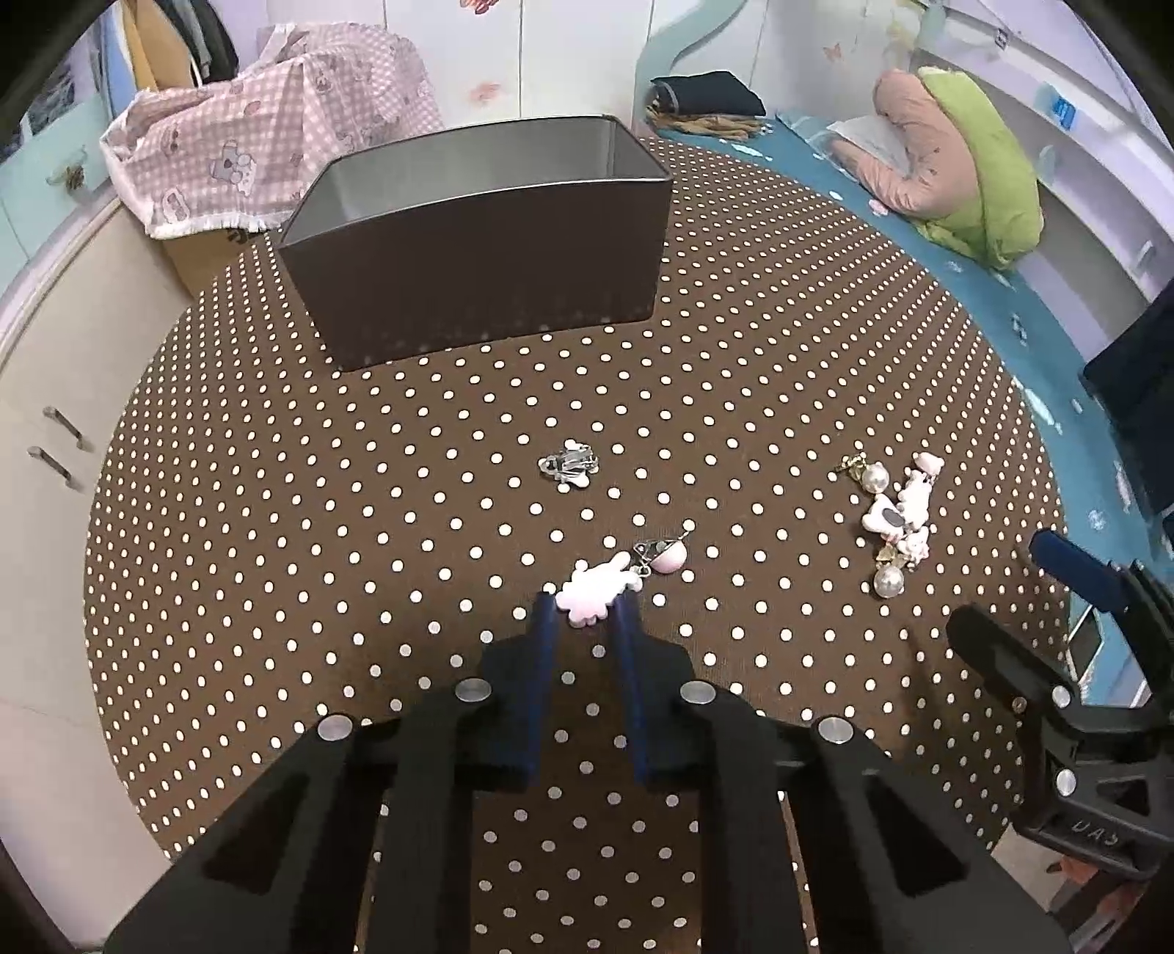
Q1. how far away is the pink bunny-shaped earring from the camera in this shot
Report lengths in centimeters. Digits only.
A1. 13.5

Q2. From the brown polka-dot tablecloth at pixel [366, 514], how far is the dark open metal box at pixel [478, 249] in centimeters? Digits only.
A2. 10.3

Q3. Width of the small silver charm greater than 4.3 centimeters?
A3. no

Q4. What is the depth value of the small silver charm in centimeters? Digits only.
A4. 15.6

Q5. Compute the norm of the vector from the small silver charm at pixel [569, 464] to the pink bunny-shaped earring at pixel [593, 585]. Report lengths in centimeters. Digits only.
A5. 4.4

